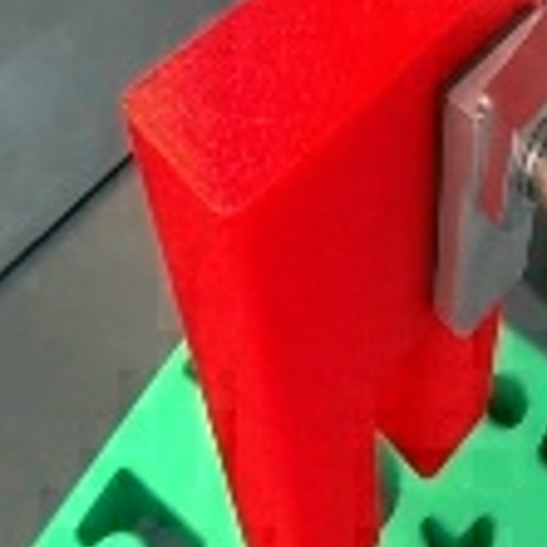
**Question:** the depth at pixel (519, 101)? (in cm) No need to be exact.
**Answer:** Roughly 12 cm

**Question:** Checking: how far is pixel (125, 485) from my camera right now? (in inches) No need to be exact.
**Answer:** Roughly 17 in

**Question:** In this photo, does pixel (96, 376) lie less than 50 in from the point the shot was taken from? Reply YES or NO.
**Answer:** YES

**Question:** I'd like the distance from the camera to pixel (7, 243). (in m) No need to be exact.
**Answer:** Roughly 0.55 m

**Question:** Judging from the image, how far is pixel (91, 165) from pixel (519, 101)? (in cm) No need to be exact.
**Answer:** Roughly 48 cm

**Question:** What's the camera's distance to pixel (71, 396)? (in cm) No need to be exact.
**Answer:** Roughly 50 cm

